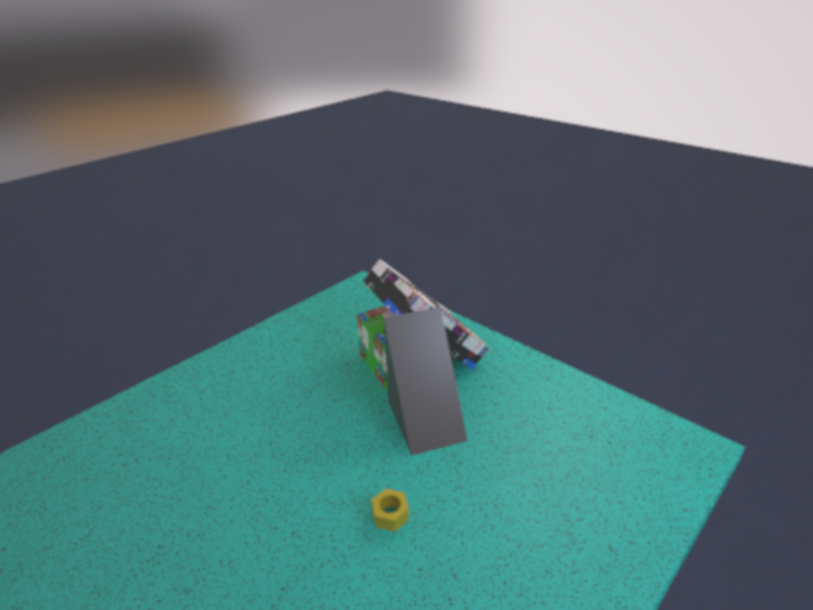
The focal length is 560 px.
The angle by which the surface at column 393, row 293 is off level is 43°.
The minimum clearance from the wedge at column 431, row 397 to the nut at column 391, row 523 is 7.4 centimeters.
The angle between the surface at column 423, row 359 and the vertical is 37°.
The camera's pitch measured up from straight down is 58°.
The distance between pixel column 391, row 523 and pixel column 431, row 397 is 17.2 centimeters.
